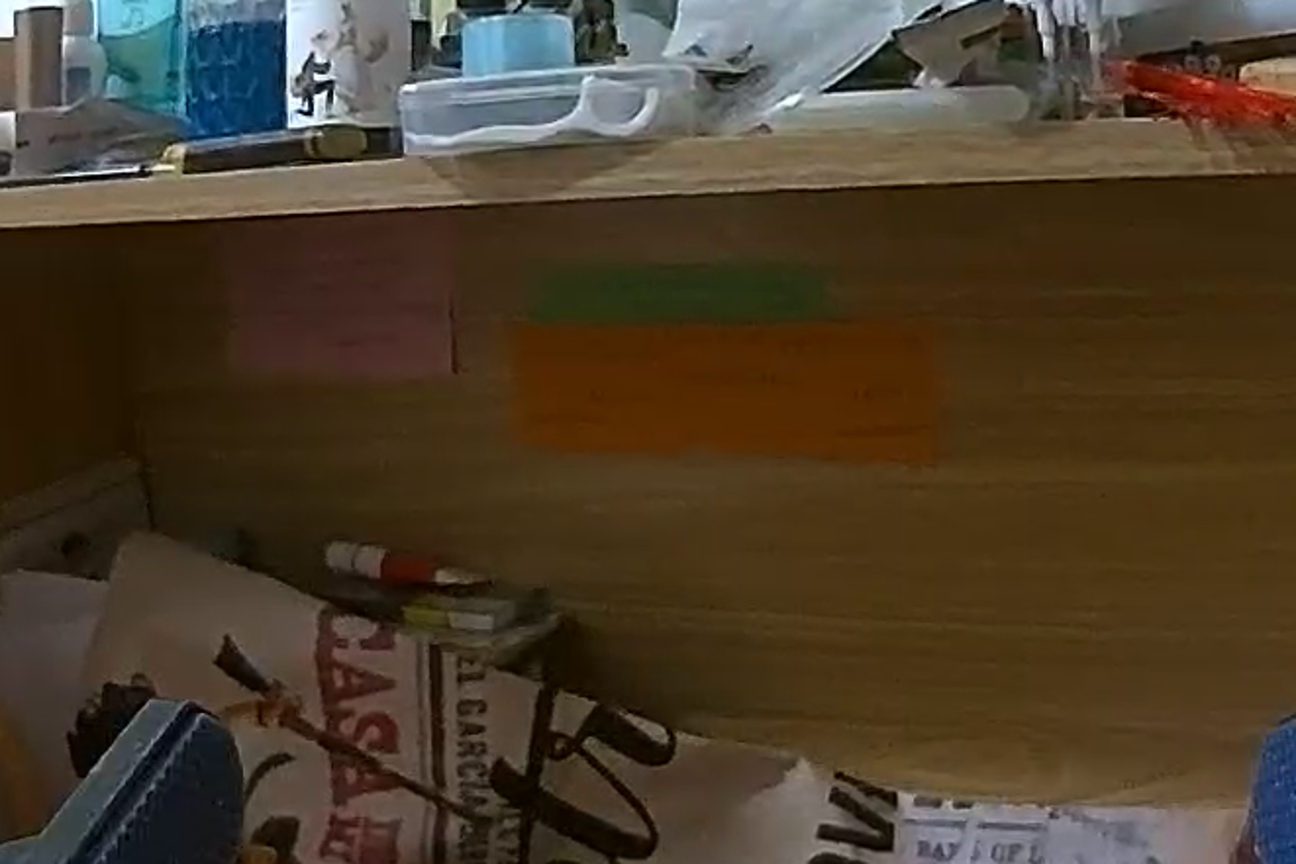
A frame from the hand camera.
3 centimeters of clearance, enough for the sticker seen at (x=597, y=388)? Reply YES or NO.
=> NO
